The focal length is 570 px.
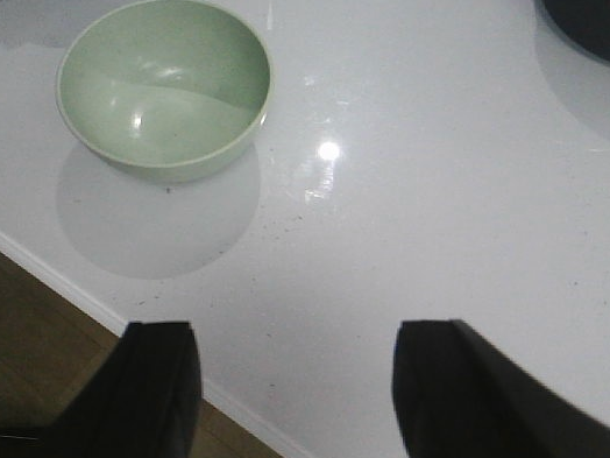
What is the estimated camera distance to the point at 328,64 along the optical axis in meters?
0.442

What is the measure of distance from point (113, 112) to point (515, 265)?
0.289 metres

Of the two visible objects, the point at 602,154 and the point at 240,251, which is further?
the point at 602,154

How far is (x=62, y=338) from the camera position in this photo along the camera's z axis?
1045 mm

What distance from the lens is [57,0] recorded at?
45.4 cm

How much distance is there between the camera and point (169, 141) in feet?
1.311

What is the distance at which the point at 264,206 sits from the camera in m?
0.385

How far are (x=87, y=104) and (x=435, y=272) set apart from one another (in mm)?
252

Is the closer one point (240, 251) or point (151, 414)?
point (151, 414)

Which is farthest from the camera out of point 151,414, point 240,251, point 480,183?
point 480,183

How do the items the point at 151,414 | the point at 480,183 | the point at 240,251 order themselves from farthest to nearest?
the point at 480,183
the point at 240,251
the point at 151,414

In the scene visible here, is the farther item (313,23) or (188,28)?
(313,23)

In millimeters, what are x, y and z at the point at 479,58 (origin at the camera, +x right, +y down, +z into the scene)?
(136, -134, 454)

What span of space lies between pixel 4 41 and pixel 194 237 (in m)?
0.227

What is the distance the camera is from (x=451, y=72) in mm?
446

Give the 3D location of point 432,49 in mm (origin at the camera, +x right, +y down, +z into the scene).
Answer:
(101, -142, 455)

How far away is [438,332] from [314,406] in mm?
242

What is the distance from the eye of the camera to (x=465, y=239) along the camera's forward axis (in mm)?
385

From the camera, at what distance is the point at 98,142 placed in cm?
36.4

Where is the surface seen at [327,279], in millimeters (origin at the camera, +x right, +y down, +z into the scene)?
(14, 32, 367)

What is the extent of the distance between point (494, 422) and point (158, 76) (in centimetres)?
38.1

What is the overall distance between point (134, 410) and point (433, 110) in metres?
0.382

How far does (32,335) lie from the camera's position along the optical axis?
3.425 ft
